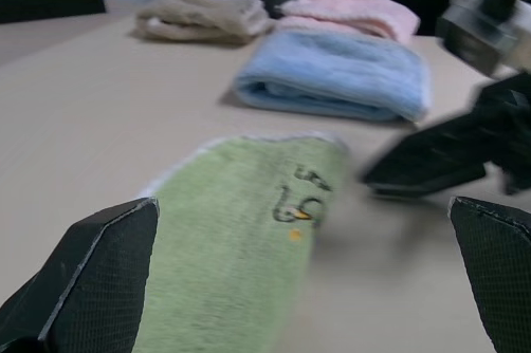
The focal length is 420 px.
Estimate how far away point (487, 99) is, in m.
0.223
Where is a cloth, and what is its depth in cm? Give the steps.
Location: (184, 15)
Endpoints: (137, 13), (269, 19)
Size in pixels = sqrt((269 - 137)^2 + (19 - 13)^2) = 132 px
True size: about 17.8 cm
Distance from the camera = focal length * true size / size in pixels = 420 * 17.8 / 132 = 56.6 cm
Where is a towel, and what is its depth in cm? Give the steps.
Location: (315, 73)
Endpoints: (246, 64), (428, 84)
Size in pixels = sqrt((428 - 246)^2 + (84 - 64)^2) = 183 px
True size: about 16.4 cm
Distance from the camera = focal length * true size / size in pixels = 420 * 16.4 / 183 = 37.6 cm
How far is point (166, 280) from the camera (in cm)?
21.2
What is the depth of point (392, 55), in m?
0.400
